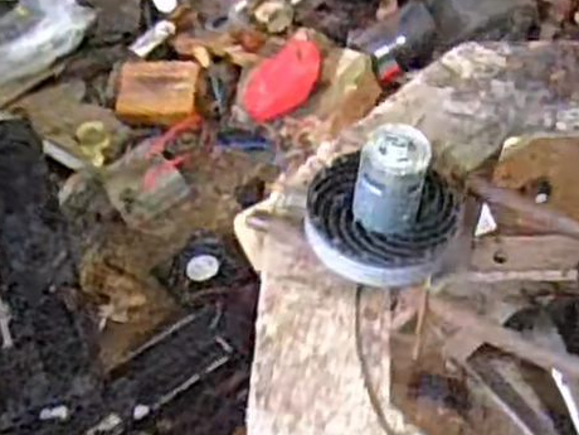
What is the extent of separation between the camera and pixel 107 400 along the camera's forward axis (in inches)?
34.00

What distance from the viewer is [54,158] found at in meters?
0.933

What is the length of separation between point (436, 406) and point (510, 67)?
0.360 m

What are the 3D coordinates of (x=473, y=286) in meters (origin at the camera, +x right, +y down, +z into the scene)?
(0.173, 0.065, 0.893)

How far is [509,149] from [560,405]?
27.9 cm

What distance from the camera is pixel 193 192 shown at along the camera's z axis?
102.5 cm

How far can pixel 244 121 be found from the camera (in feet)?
3.457

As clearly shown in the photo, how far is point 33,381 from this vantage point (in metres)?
0.847

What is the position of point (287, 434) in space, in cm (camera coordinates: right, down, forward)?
(0.0, 11.1, 50.0)

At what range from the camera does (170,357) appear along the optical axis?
87.9cm

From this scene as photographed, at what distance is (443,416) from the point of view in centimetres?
85.3

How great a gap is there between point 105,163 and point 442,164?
53.7 centimetres

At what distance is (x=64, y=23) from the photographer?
1.110 m

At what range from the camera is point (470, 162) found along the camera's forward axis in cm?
58.1

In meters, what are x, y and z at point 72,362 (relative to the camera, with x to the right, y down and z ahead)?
(-0.182, 0.124, 0.862)
